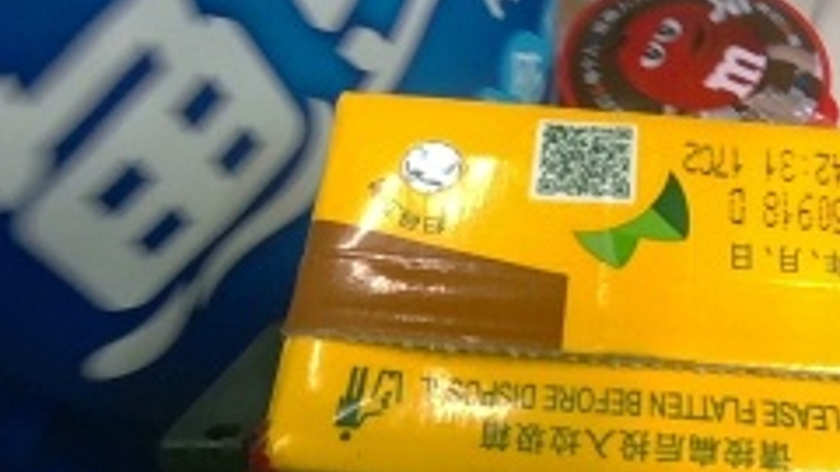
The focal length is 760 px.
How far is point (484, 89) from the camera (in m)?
0.132
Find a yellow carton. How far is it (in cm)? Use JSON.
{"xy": [540, 372], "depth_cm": 5.7}
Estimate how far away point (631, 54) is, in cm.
18.0
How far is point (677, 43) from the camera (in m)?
0.180
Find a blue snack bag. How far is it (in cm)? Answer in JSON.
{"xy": [71, 68], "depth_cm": 7.2}
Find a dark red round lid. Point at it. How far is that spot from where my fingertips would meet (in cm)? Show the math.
Where the fingertips would meet: at (599, 343), depth: about 11.2 cm
Dark red round lid: at (687, 43), depth: about 18.0 cm
Ahead = object depth - fingertip depth = 18.0 - 11.2 = 6.8 cm
Right of the fingertips: about 2.7 cm
Down from the fingertips: about -7.0 cm
Total distance = sqrt(ahead^2 + right^2 + down^2) = sqrt(6.8^2 + 2.7^2 + (-7.0)^2) = 10.1 cm
